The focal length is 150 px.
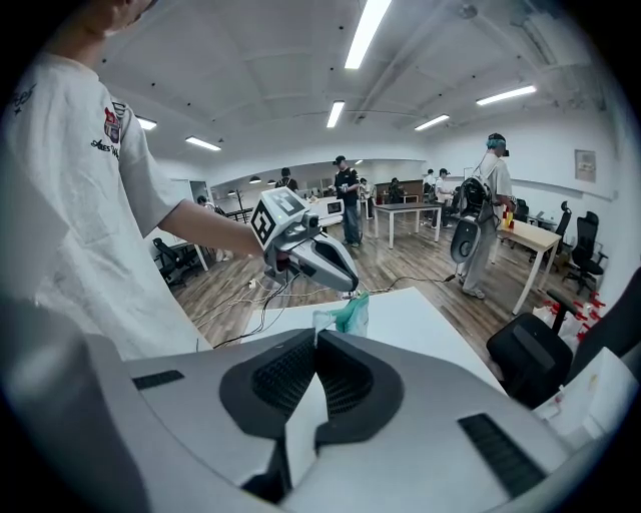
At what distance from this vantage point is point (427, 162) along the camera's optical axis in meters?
4.630

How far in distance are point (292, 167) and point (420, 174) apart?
198.73 inches

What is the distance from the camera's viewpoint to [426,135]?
4.035 metres

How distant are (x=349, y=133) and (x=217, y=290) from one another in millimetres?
5679

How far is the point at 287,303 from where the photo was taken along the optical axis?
1.790m

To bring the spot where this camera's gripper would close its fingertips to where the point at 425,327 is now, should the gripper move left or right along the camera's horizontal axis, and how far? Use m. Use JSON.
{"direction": "right", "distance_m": 0.315}

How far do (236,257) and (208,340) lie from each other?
2.620 meters

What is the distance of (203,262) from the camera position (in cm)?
310.4

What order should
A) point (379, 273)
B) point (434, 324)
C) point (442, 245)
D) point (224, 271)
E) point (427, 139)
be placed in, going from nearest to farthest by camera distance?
point (434, 324), point (379, 273), point (442, 245), point (224, 271), point (427, 139)

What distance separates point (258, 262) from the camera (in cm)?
314.0

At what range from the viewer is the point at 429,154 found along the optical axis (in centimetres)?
437.5

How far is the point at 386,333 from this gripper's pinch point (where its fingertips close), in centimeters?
37.0

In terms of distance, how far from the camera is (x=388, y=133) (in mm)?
4131

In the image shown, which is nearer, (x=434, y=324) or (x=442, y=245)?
(x=434, y=324)

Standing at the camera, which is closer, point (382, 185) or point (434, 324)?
point (434, 324)

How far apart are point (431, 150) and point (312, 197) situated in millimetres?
5616

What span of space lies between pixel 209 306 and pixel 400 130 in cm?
713.4

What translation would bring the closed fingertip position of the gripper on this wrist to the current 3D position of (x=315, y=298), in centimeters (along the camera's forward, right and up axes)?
(169.9, -1.0, -47.1)

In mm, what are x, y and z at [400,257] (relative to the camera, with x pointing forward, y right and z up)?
(2412, 1418, -33)

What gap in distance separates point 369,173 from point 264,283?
17.401 ft

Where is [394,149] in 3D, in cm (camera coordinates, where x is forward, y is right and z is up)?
(441.9, 272.6, 374.5)

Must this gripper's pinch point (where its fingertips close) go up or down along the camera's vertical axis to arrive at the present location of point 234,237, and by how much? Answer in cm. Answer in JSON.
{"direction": "up", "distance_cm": 8.7}

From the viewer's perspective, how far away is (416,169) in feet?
16.310

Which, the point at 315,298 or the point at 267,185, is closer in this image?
the point at 315,298

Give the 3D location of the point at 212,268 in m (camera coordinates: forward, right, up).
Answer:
(3.215, -2.505, -0.311)

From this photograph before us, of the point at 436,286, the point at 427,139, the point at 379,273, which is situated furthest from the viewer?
the point at 427,139

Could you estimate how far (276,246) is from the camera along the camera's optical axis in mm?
214
